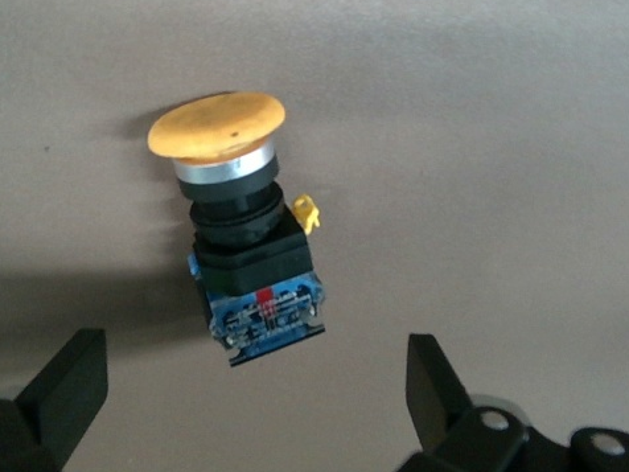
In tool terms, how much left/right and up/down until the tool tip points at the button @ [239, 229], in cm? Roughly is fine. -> 0 centimeters left, 5 centimeters up.
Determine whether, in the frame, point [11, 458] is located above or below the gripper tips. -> Below.
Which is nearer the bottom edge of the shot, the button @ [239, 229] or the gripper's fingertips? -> The gripper's fingertips.
